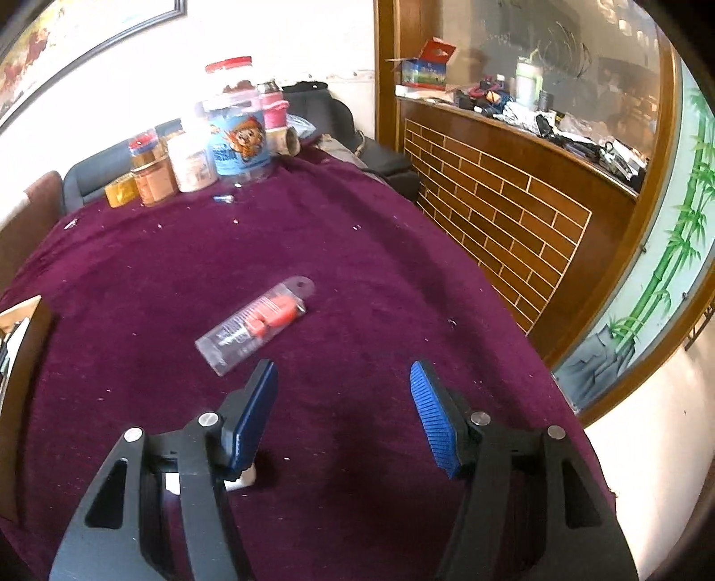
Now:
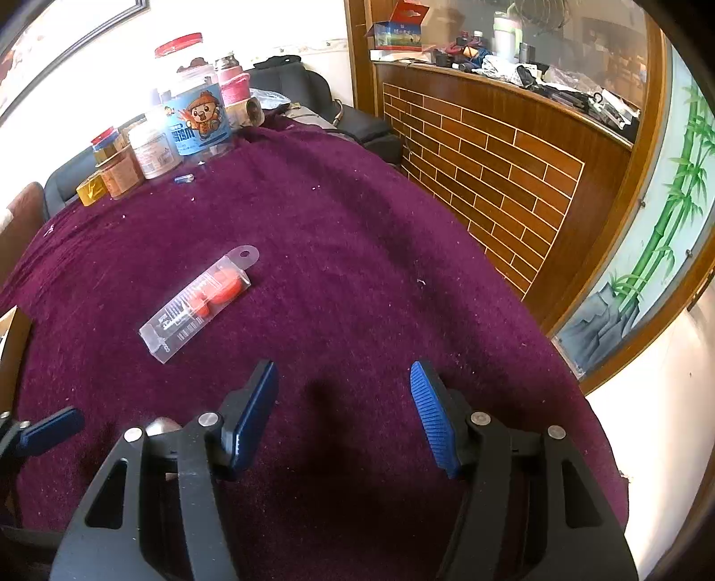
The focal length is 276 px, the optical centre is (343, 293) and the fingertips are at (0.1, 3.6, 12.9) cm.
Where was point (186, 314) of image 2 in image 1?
[245, 332]
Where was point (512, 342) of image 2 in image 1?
[521, 372]
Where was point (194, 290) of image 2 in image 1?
[252, 311]
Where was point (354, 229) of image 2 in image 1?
[397, 273]
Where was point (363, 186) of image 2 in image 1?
[405, 235]
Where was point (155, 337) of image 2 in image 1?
[214, 351]
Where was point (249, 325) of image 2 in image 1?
[306, 347]
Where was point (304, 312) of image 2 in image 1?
[357, 341]
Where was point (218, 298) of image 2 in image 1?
[277, 321]
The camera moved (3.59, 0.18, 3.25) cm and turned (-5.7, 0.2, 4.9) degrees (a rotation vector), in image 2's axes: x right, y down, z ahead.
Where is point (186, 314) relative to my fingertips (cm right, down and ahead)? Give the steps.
Match in image 1: (245, 332)
Lens distortion: too large to triangulate
Estimated depth ≈ 16.4 cm
Right of the camera ≈ -10.6 cm
Down from the camera ≈ 1.4 cm
From the fingertips = (right, down, depth) - fingertips = (-10.6, 1.4, 16.4) - (0.1, 3.6, 12.9) = (-10.7, -2.2, 3.5) cm
Would closing now pinch that exact spot? no
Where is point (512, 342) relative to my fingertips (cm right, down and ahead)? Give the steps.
Match in image 1: (521, 372)
Lens distortion: too large to triangulate
Estimated depth ≈ 13.9 cm
Right of the camera ≈ 9.9 cm
Down from the camera ≈ 2.9 cm
From the fingertips = (right, down, depth) - fingertips = (9.9, 2.9, 13.9) - (0.1, 3.6, 12.9) = (9.8, -0.7, 1.0) cm
Would closing now pinch that exact spot? no
